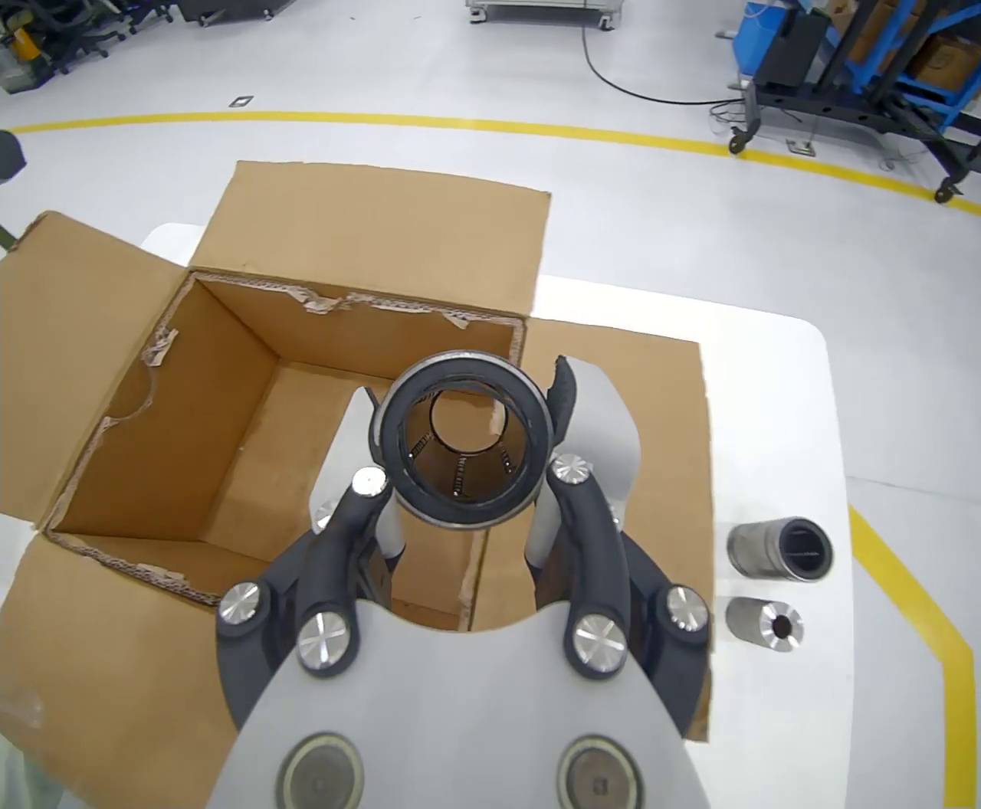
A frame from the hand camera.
To grasp the hollow metal cylinder @ (792,548), what opening width is needed?
My estimate is 0.048 m.
Guess how far the hollow metal cylinder @ (792,548) is from the lens.
0.282 m.
